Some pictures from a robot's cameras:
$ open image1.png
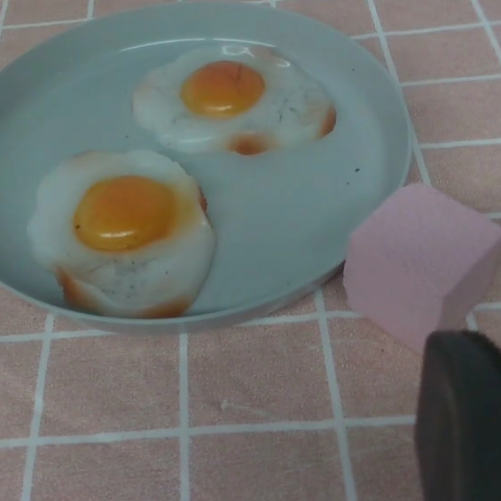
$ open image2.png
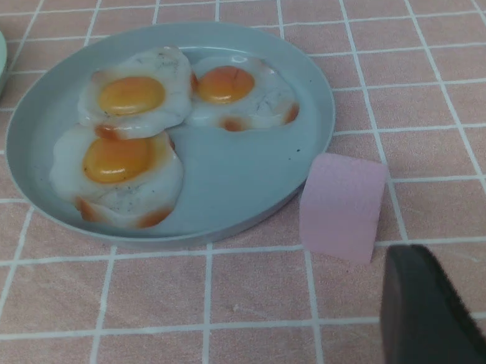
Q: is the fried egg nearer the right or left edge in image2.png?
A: Left
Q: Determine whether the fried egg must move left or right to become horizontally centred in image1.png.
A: Right
